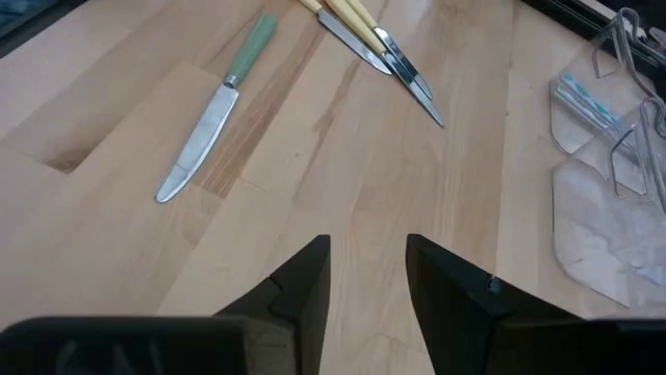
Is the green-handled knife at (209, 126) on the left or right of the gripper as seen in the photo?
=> left
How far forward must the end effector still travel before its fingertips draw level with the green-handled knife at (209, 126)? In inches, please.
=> 6.6 inches
